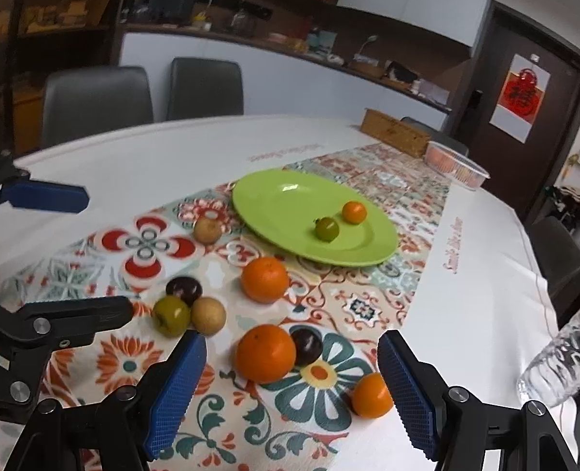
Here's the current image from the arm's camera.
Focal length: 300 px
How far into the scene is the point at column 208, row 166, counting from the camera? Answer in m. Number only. 0.451
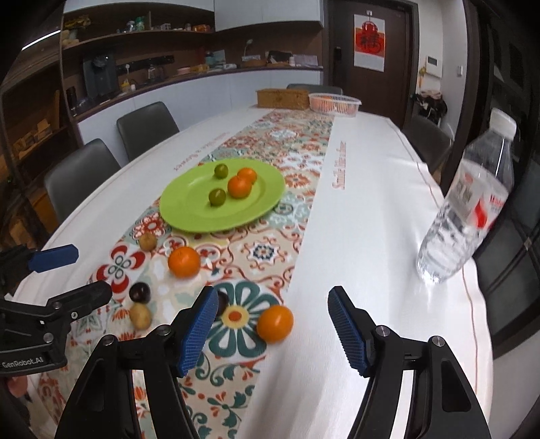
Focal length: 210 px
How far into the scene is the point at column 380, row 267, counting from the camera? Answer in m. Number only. 0.236
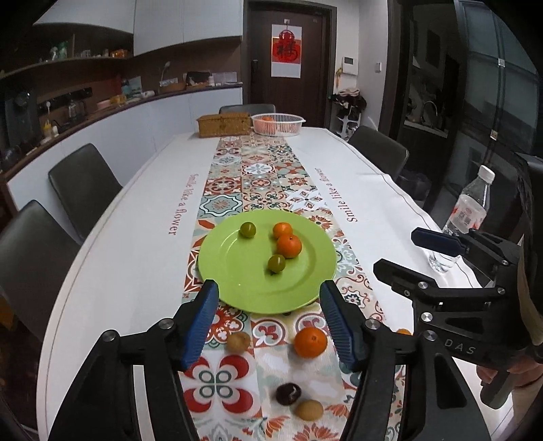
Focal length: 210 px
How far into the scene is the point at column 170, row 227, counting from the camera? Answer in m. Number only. 0.401
